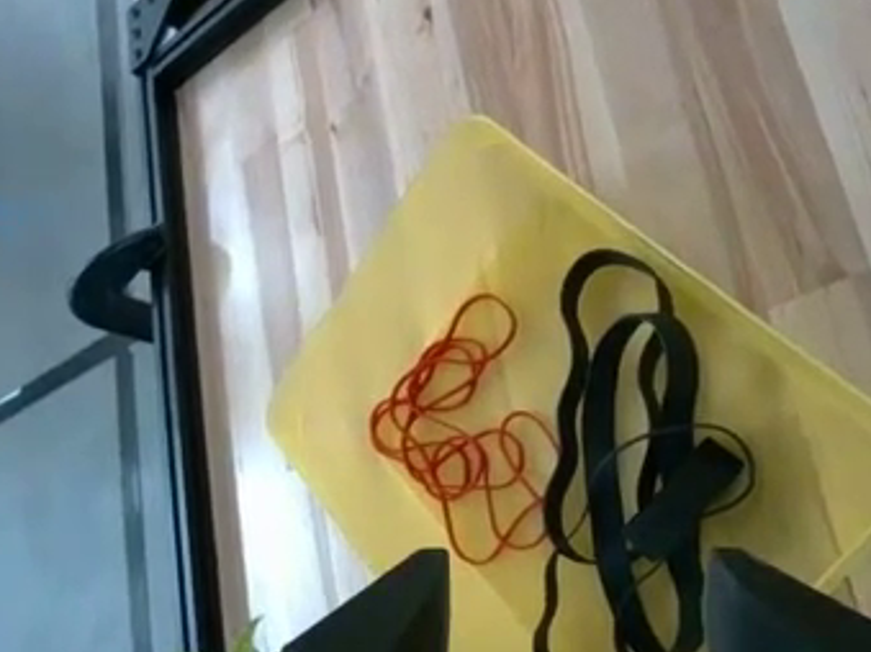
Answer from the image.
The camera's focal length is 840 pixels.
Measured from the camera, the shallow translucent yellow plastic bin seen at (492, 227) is 0.427 m away.
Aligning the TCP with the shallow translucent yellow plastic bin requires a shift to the left.
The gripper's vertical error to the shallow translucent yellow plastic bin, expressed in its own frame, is 0.017 m up.
